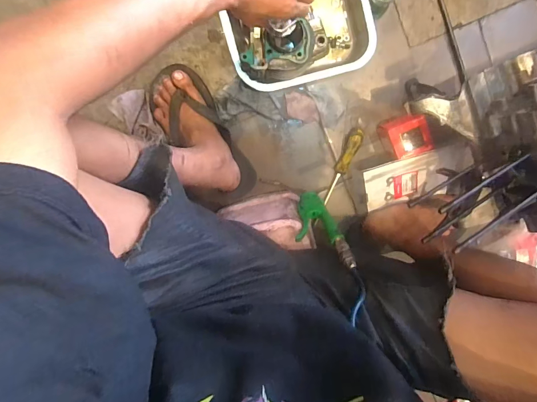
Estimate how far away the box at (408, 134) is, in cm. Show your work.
Endpoints: (382, 143), (430, 130)
Real size ≈ 10.6 cm
Size in pixels = √((430 - 382)² + (143 - 130)²) = 50 px
Focal length ≈ 330 px
Depth = focal length · real size / size in pixels = 330 · 10.6 / 50 = 70.0 cm
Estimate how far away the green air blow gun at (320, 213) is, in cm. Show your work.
Endpoints: (304, 192), (350, 269)
Real size ≈ 16.7 cm
Size in pixels = √((350 - 304)² + (269 - 192)²) = 90 px
Depth = focal length · real size / size in pixels = 330 · 16.7 / 90 = 61.2 cm
